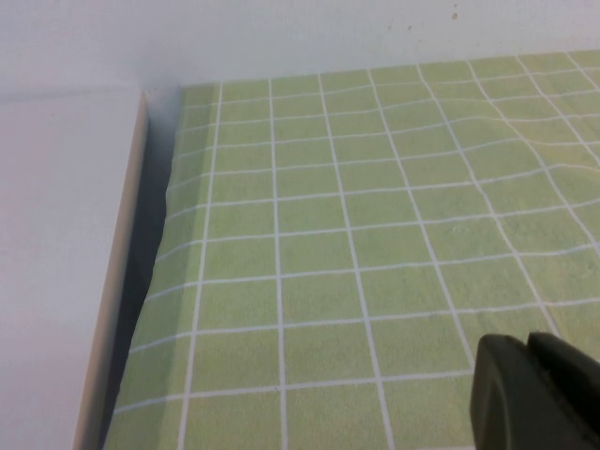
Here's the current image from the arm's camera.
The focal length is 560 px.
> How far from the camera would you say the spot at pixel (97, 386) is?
12.1 inches
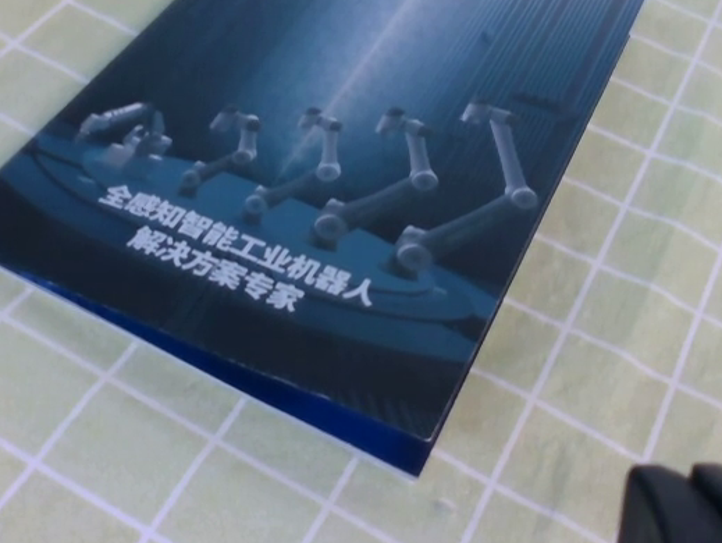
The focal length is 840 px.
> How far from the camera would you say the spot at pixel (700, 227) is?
15.6 inches
